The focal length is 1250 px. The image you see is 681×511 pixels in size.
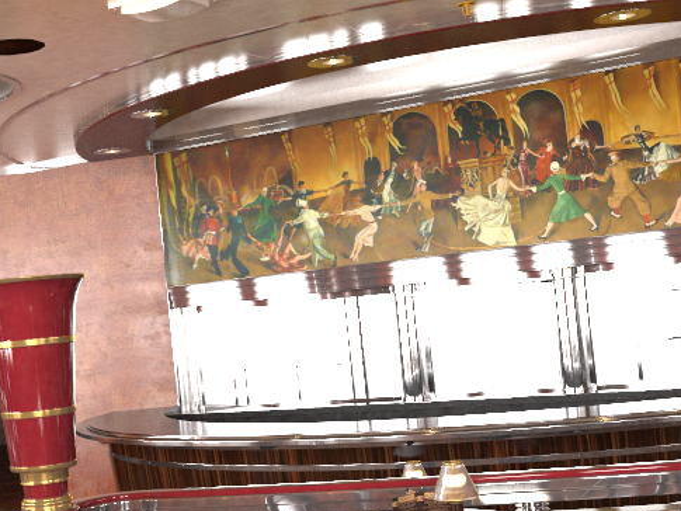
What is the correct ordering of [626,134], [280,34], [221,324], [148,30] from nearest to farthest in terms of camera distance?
[148,30] < [280,34] < [626,134] < [221,324]

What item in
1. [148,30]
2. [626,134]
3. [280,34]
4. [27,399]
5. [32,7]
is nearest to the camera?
[27,399]

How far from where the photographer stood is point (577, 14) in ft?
26.7

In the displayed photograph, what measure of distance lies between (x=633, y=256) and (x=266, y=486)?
6794mm

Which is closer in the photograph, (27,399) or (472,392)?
(27,399)

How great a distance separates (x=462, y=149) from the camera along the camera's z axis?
10.9 metres

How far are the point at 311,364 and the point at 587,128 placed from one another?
131 inches

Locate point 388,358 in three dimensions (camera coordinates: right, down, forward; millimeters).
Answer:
(426, 942, 11461)

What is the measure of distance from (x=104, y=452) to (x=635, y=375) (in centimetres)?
512

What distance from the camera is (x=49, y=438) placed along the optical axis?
12.7 ft

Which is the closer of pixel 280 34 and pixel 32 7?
pixel 32 7

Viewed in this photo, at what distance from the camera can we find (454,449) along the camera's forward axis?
26.0 ft

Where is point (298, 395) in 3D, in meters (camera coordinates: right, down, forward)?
(-0.40, 1.33, 11.84)

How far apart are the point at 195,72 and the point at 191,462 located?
9.22 feet

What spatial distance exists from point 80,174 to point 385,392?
12.3 feet

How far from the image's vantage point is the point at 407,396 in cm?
1117

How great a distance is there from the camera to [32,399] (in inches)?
151

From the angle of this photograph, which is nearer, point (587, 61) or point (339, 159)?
point (587, 61)

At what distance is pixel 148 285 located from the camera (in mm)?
12185

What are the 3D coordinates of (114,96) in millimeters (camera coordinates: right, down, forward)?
(-1707, -1208, 9323)

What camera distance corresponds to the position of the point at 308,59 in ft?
28.0

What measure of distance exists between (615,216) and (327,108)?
8.95 ft

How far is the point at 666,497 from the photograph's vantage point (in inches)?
309
